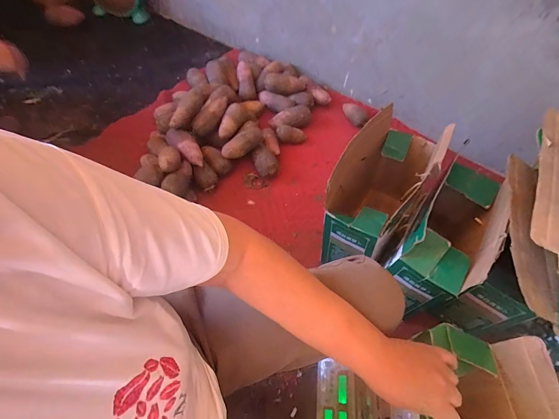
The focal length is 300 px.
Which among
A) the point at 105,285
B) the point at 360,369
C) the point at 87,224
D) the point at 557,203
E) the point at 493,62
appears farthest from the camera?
the point at 493,62

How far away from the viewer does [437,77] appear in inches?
39.95

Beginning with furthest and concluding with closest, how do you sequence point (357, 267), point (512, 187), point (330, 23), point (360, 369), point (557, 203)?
point (330, 23), point (512, 187), point (557, 203), point (357, 267), point (360, 369)

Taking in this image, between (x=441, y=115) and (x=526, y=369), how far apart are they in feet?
3.00

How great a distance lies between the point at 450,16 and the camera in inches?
34.64

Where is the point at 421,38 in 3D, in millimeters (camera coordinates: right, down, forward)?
(449, -541, 964)

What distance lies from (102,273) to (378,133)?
30.34 inches

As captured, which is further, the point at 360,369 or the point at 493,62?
the point at 493,62

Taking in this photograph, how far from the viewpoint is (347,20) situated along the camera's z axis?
1.07 m

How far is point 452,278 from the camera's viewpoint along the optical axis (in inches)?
26.60

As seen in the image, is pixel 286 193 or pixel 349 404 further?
pixel 286 193

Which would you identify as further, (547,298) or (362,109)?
(362,109)

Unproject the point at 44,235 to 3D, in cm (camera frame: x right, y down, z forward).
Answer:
(-12.1, 1.4, 15.7)

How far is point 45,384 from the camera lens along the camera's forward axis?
0.568 ft

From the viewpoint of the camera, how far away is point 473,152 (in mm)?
1119

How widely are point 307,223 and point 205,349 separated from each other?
23.31 inches

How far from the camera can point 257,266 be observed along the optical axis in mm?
332

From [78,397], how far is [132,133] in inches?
37.68

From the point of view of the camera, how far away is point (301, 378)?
74.2 cm

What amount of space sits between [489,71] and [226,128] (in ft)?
2.77

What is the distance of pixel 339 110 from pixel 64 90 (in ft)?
3.28

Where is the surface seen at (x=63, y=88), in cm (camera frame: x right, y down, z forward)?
(-74.4, -41.7, 104.9)

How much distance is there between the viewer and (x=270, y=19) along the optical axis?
1.08 metres
